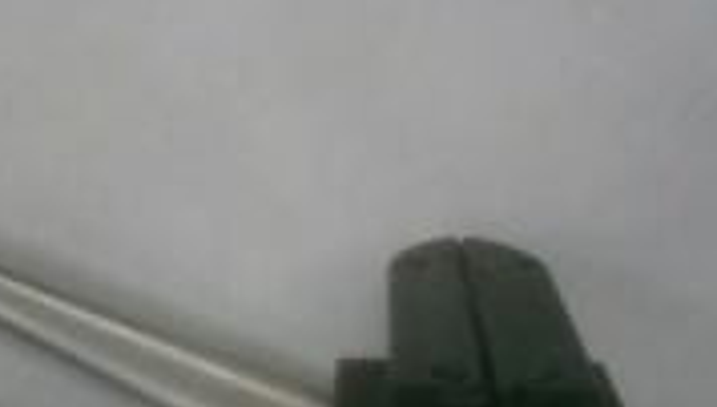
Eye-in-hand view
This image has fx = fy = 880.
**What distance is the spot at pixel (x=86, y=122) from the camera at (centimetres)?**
12.3 cm

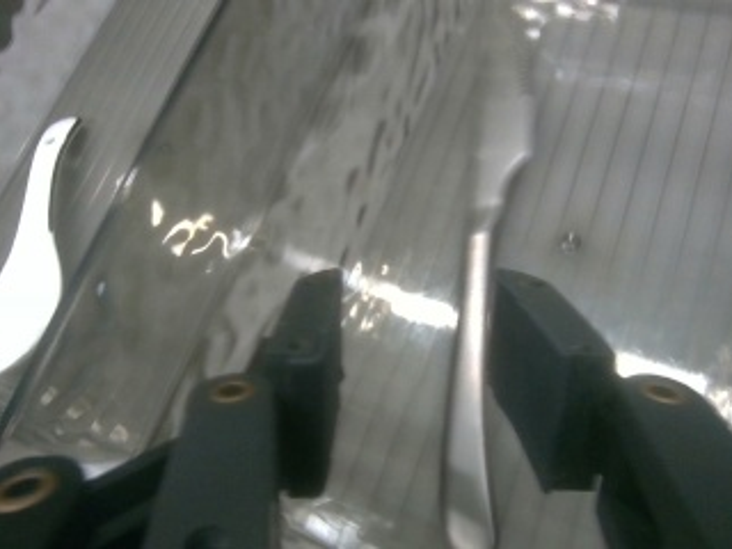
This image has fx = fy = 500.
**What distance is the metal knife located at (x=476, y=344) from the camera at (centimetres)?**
17.4 cm

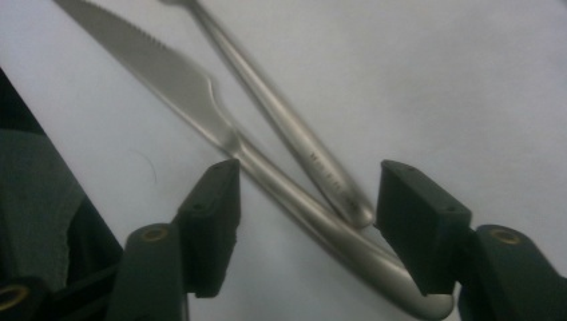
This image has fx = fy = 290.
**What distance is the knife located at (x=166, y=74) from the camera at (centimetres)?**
13.7 cm

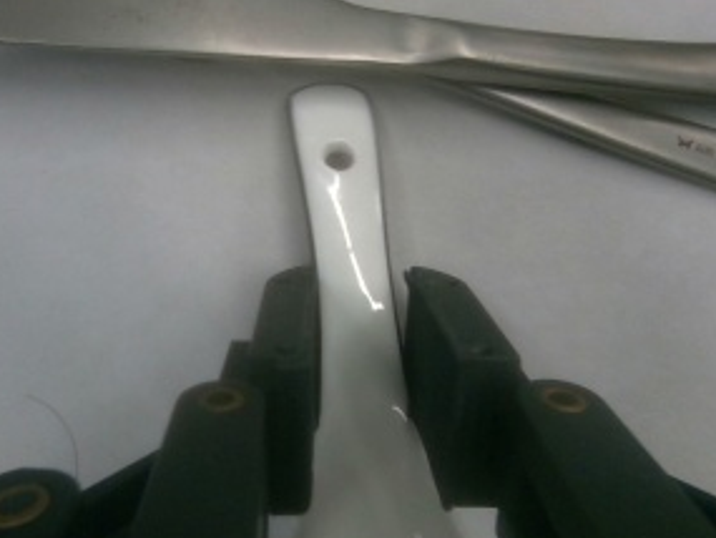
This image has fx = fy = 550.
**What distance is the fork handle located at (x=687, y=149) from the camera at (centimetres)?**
12.5 cm

